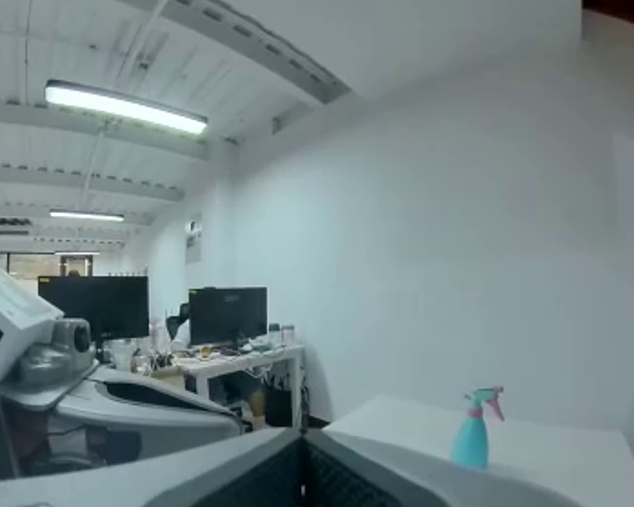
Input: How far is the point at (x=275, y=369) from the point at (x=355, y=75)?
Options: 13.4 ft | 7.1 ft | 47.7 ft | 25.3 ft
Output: 7.1 ft
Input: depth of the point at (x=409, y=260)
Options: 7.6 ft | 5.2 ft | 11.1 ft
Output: 5.2 ft
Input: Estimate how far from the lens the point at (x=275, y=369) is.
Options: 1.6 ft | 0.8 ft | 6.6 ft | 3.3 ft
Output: 6.6 ft
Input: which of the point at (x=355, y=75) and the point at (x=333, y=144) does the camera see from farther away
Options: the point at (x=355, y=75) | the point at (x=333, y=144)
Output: the point at (x=333, y=144)
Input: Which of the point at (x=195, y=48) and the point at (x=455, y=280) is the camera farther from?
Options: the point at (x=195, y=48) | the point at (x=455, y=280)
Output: the point at (x=195, y=48)
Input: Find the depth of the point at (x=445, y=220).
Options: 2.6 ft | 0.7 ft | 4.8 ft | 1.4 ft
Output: 4.8 ft
